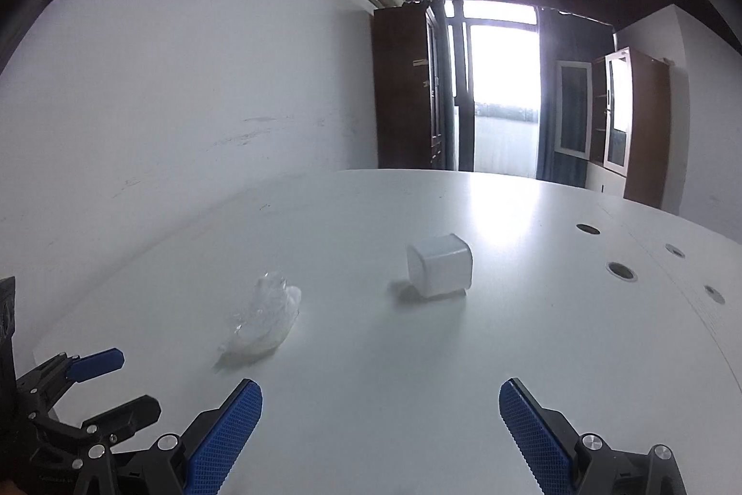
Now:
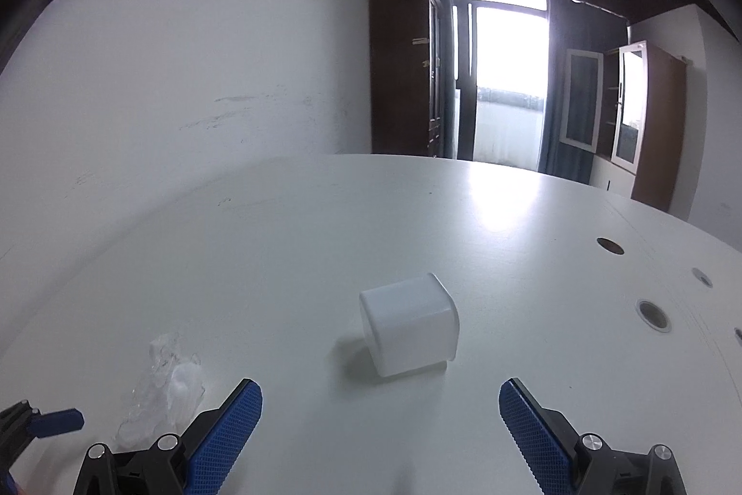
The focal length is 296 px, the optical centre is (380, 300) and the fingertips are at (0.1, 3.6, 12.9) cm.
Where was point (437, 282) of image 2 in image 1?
[457, 237]
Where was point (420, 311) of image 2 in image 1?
[449, 250]
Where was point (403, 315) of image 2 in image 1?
[439, 252]
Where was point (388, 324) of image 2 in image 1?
[431, 256]
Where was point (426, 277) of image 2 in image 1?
[449, 235]
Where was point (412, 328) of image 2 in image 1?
[446, 258]
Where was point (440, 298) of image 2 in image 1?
[461, 244]
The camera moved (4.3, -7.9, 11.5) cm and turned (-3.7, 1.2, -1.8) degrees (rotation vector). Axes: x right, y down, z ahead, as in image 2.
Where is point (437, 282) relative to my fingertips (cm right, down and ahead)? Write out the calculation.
Same point in image 1: (457, 237)
Lens distortion: small
Without the rotation = (457, 237) rotated by (3.7, -1.2, 1.8) degrees = (454, 220)
Parallax in y = 220 - 282 = -62 px
Pixels from centre = 220 - 300 = -80 px
Depth = (focal length * move down - pixels from centre * move ahead) / parallax = (296 * (-7.9) - (-80) * 11.5) / (-62) = (-2338.4 - (-920)) / (-62) = -1418.4 / (-62) = 22.9 cm
Right of the camera = (x - centre x) * depth / focal length = (437 - 380) * 22.9 / 296 = 4.4 cm
Down from the camera = (y - centre y) * depth / focal length = (282 - 300) * 22.9 / 296 = -1.4 cm
From the fingertips = (right, down, depth) - fingertips = (4.4, -1.4, 22.9) - (0.1, 3.6, 12.9) = (4.3, -5.0, 10.0) cm
If I closed now, would that point be between the fingertips? no
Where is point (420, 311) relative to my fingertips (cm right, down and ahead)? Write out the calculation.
Same point in image 1: (449, 250)
Lens distortion: small
Without the rotation = (449, 250) rotated by (3.7, -1.2, 1.8) degrees = (445, 233)
Parallax in y = 233 - 311 = -78 px
Pixels from centre = 233 - 300 = -67 px
Depth = (focal length * move down - pixels from centre * move ahead) / parallax = (296 * (-7.9) - (-67) * 11.5) / (-78) = (-2338.4 - (-770.5)) / (-78) = -1567.9 / (-78) = 20.1 cm
Right of the camera = (x - centre x) * depth / focal length = (420 - 380) * 20.1 / 296 = 2.7 cm
Down from the camera = (y - centre y) * depth / focal length = (311 - 300) * 20.1 / 296 = 0.7 cm
From the fingertips = (right, down, depth) - fingertips = (2.7, 0.7, 20.1) - (0.1, 3.6, 12.9) = (2.6, -2.9, 7.2) cm
If I closed now, would that point be between the fingertips? no
